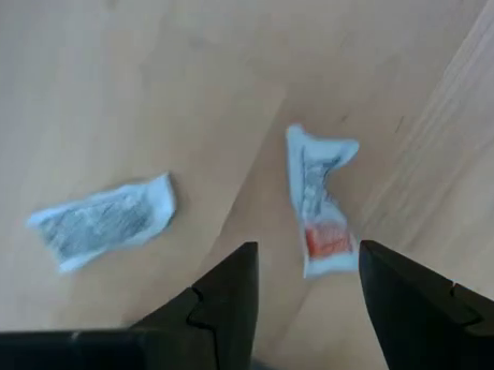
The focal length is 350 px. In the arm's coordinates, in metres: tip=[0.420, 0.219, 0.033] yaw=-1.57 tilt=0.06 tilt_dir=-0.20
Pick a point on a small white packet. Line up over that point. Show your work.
Small white packet: at (318, 156)
Where the gripper would land: (299, 219)
Gap right in the image ≈ 0.006 m
Gap up in the image ≈ 0.026 m
Image right, in the arm's axes = (cos(yaw), sin(yaw)) = (cos(-1.57), sin(-1.57)) = (0.001, -1.000)
Image up, in the arm's axes = (-sin(yaw), cos(yaw)) = (1.000, 0.001)
Move = gap right · image right + gap up · image up = 0.006 · (0.001, -1.000) + 0.026 · (1.000, 0.001) = (0.026, -0.006) m
Target = tip + move = (0.420, 0.219) + (0.026, -0.006) = (0.446, 0.213) m
Distance to move = √(0.026² + (-0.006)²) = 0.027 m
Lined up to begin with (within 0.02 m)? 0.027 ≥ 0.02, so no
